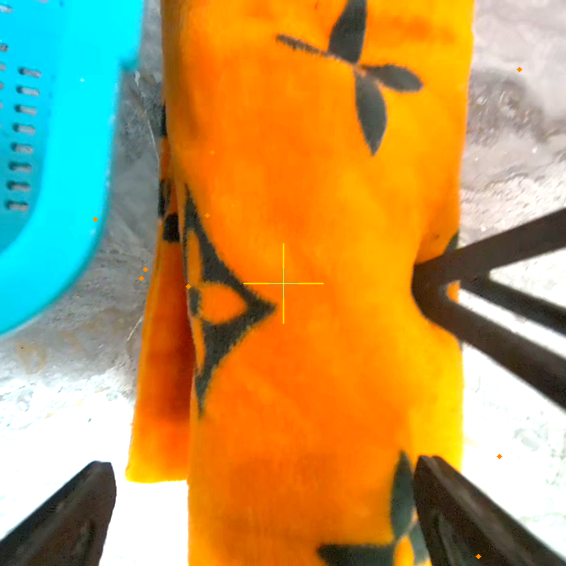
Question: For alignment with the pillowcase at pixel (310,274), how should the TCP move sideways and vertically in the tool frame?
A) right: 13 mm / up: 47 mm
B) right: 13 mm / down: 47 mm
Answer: A) right: 13 mm / up: 47 mm

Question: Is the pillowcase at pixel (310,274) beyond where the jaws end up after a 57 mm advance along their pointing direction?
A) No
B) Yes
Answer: A) No

